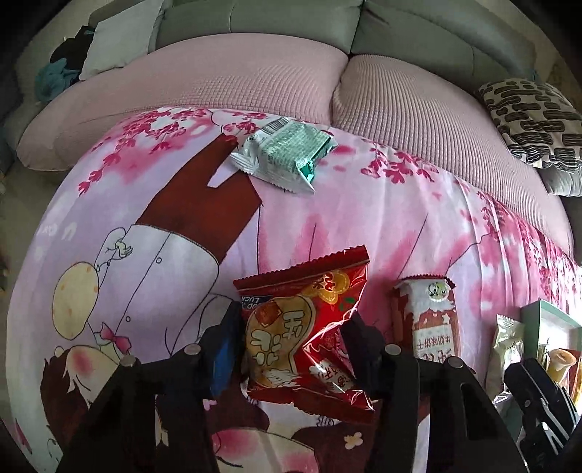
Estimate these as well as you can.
measured depth of the spot at [310, 60] (millimeters): 353
camera-to-spot at [265, 114] distance (millimeters): 219
front-most of the spot at [128, 333], the spot at [393, 226]: spot at [128, 333]
the spot at [317, 146] camera depth (millimeters): 158
camera depth of the spot at [186, 230] (millimeters): 137
